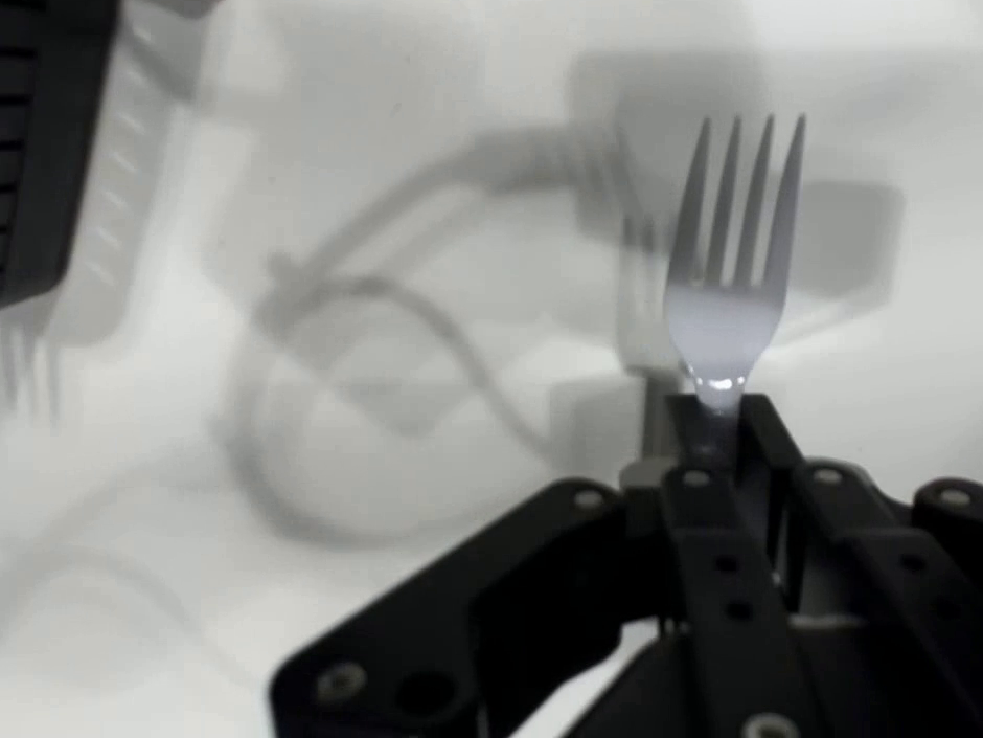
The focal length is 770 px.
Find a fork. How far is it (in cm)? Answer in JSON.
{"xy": [724, 299], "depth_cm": 18.1}
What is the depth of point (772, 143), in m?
0.185
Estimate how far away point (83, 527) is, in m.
0.231
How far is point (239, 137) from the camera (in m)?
0.189
